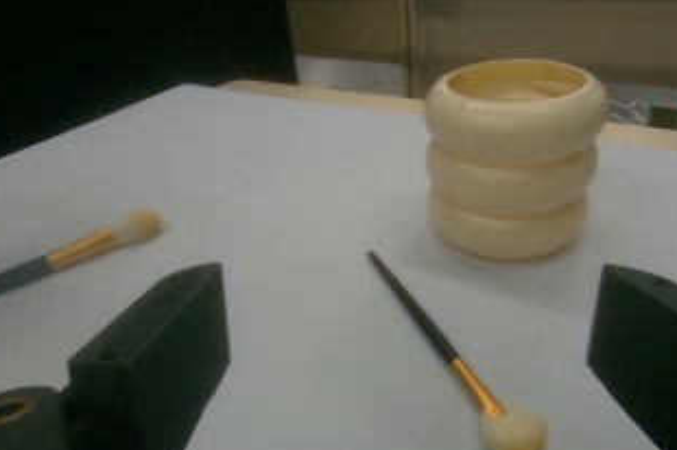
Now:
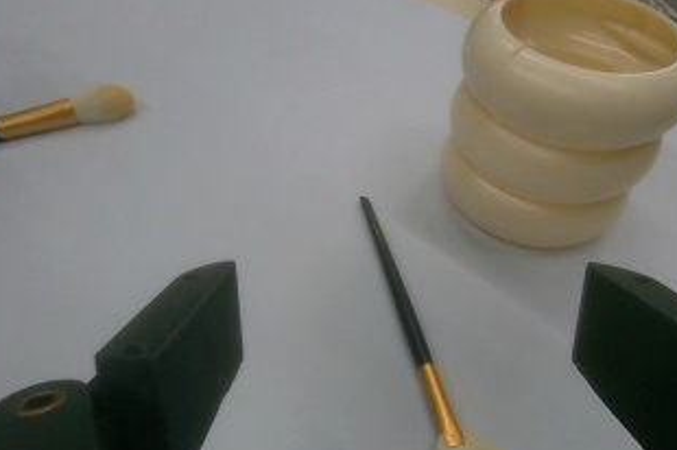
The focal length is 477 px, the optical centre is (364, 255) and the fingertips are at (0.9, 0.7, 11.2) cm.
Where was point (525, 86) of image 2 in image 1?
[477, 124]
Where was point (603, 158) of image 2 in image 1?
[554, 168]
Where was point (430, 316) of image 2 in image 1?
[449, 325]
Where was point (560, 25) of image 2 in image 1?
[495, 89]
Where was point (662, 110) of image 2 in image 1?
[586, 119]
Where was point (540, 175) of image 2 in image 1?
[509, 194]
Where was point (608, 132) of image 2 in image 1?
[550, 144]
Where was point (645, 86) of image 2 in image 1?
[566, 106]
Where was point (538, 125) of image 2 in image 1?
[496, 151]
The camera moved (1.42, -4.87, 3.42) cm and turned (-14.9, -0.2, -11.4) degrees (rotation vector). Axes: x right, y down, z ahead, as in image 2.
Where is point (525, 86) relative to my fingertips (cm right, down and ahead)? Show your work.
In image 1: (477, 124)
Lens distortion: small
Corrected for the turn = (477, 124) rotated by (14.9, 0.2, 11.4) degrees = (531, 7)
Disparity in y = 7 - 86 = -79 px
Pixels from centre = 7 - 255 = -248 px
Depth = (focal length · move down - pixels from centre · move ahead) / disparity = (477 · (-4.87) - (-248) · 3.42) / (-79) = (-2322.99 - (-848.16)) / (-79) = -1474.83 / (-79) = 18.7 cm
Right of the camera = (x - centre x) · depth / focal length = (525 - 364) · 18.7 / 477 = 6.3 cm
Down from the camera = (y - centre y) · depth / focal length = (86 - 255) · 18.7 / 477 = -6.6 cm
Offset = (right, down, depth) - fingertips = (6.3, -6.6, 18.7) - (0.9, 0.7, 11.2) = (5.4, -7.3, 7.5) cm
Between the fingers? no
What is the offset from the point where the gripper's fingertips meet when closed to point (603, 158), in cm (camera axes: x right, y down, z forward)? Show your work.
In image 1: (554, 168)
Lens distortion: small
Corrected for the turn = (554, 168) rotated by (14.9, 0.2, 11.4) degrees = (598, 75)
Disparity in y = 75 - 158 = -83 px
Pixels from centre = 75 - 255 = -180 px
Depth = (focal length · move down - pixels from centre · move ahead) / disparity = (477 · (-4.87) - (-180) · 3.42) / (-83) = (-2322.99 - (-615.6)) / (-83) = -1707.39 / (-83) = 20.6 cm
Right of the camera = (x - centre x) · depth / focal length = (603 - 364) · 20.6 / 477 = 10.3 cm
Down from the camera = (y - centre y) · depth / focal length = (158 - 255) · 20.6 / 477 = -4.2 cm
Offset = (right, down, depth) - fingertips = (10.3, -4.2, 20.6) - (0.9, 0.7, 11.2) = (9.4, -4.9, 9.4) cm
Between the fingers? no
